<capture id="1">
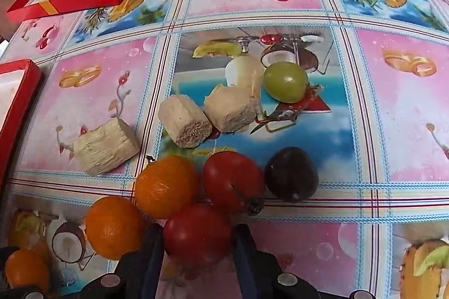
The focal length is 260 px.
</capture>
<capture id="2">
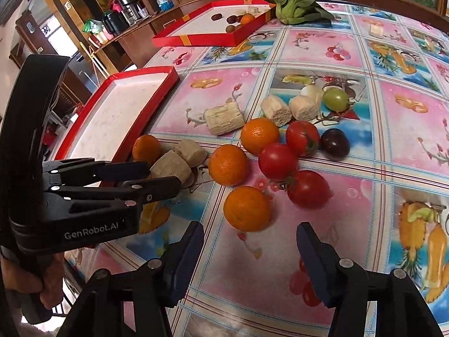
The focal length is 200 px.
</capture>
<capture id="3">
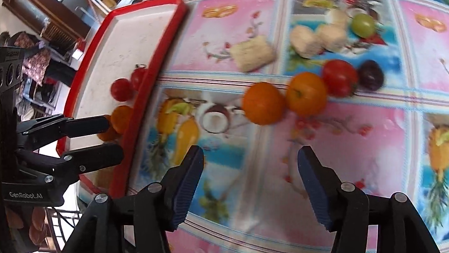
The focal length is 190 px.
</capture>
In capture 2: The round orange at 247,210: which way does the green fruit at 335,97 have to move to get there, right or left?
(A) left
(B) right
(A)
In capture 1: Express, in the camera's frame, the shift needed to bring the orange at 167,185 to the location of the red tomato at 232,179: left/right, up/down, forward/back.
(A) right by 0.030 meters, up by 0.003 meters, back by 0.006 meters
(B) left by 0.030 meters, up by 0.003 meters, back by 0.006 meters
(A)
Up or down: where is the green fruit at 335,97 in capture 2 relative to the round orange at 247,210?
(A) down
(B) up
(B)
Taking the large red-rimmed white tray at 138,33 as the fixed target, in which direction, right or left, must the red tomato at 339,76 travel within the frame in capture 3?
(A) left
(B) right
(A)
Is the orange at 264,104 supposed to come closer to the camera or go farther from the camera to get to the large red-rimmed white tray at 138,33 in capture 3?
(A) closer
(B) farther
(B)
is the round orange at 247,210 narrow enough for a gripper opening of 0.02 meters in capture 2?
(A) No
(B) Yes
(A)
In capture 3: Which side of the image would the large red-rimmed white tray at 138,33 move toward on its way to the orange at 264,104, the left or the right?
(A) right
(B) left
(A)
